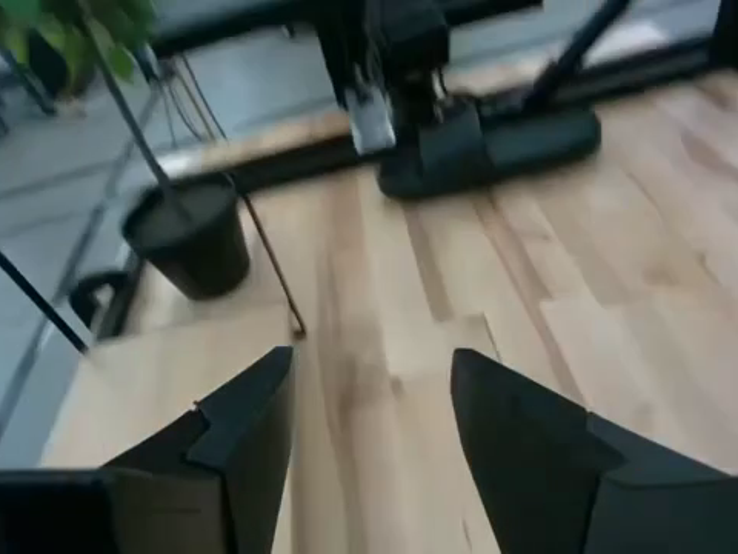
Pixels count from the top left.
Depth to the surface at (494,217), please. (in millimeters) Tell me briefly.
In this image, the depth of the surface at (494,217) is roughly 513 millimeters.
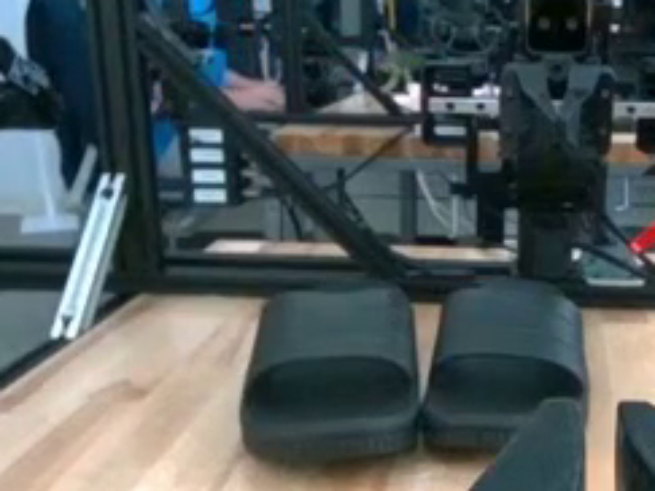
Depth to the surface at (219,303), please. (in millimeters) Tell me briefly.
In this image, the depth of the surface at (219,303) is roughly 793 millimeters.
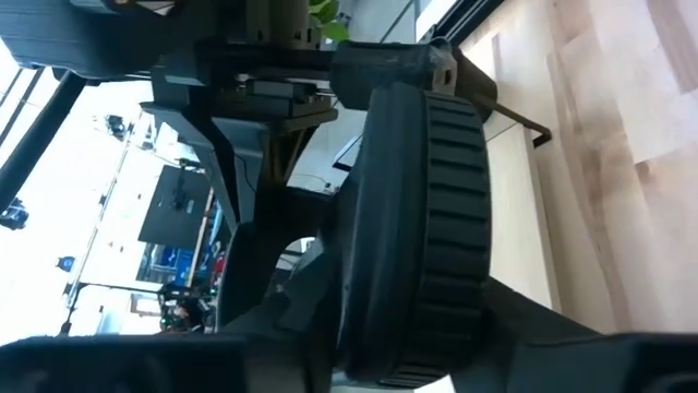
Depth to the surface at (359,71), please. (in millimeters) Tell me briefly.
In this image, the depth of the surface at (359,71) is roughly 109 millimeters.
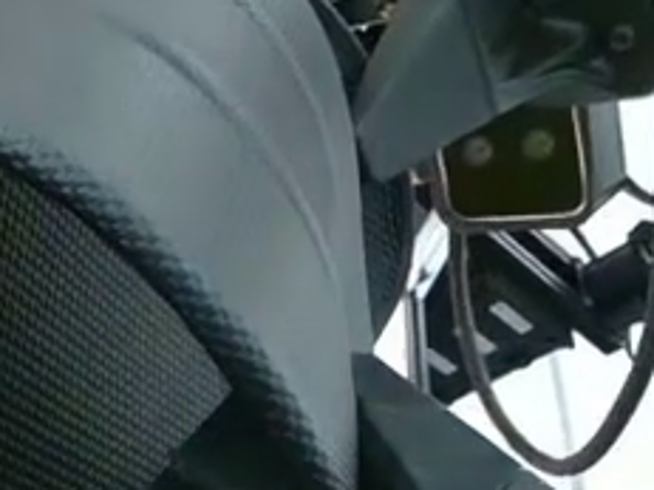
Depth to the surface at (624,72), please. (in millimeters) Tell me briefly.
In this image, the depth of the surface at (624,72) is roughly 200 millimeters.
